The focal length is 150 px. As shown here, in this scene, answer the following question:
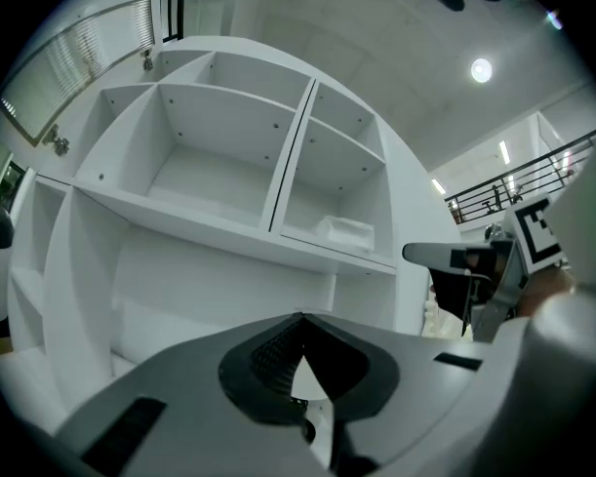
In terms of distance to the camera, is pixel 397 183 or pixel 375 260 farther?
pixel 397 183

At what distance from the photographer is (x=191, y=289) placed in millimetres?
360

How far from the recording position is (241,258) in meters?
0.43

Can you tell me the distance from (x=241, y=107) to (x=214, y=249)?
39.8cm

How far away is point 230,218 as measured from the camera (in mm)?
441

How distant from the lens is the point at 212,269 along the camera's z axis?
393mm

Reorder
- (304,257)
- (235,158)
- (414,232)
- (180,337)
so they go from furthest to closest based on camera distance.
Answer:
(414,232), (235,158), (180,337), (304,257)

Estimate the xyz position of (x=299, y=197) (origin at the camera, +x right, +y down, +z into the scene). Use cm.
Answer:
(0.7, -15.3, 53.8)

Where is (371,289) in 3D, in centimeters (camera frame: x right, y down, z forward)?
(19.3, 13.5, 35.4)

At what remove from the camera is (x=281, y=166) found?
9.71 inches

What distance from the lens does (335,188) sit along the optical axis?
1.829ft

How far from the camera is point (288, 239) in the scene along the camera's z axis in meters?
0.22

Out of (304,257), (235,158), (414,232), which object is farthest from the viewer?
(414,232)

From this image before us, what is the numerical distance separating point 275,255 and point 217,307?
25.8 centimetres

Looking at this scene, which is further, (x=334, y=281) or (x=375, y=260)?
(x=334, y=281)

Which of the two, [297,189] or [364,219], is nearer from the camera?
[364,219]

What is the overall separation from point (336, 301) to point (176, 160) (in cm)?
75.7

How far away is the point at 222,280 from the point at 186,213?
0.930 ft

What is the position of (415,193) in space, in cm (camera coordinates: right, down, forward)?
(89.8, -34.8, 92.6)

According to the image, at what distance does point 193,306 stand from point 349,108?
2.978ft

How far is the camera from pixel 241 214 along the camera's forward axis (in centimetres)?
45.6

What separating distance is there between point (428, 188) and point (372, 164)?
129.8cm

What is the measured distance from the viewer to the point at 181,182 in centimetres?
40.1
